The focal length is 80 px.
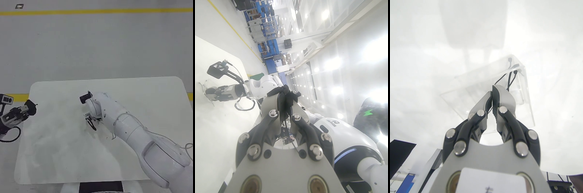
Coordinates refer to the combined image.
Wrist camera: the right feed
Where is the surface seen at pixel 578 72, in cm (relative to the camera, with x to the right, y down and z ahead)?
(12.6, -3.3, 10.0)

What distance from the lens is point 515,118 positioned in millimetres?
78

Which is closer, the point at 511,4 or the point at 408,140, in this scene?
the point at 511,4

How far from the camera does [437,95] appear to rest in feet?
0.507

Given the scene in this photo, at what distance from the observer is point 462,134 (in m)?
0.070

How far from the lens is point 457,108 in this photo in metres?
0.171

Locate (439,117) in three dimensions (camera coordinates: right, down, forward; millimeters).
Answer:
(-106, 46, 196)

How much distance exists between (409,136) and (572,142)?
45.9 cm

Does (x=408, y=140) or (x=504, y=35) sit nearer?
(x=504, y=35)

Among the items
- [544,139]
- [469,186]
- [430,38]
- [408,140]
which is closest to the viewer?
[469,186]

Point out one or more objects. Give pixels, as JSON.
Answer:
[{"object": "thin black zip tie", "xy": [515, 72]}, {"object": "clear box", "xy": [526, 91]}]

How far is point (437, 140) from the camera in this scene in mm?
271

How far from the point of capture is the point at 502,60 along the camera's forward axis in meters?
0.104

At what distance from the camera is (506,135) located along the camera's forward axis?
77 mm

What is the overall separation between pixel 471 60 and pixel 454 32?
35 millimetres

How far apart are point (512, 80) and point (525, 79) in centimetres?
2.0

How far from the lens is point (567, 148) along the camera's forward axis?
0.235m

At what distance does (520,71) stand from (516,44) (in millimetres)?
36
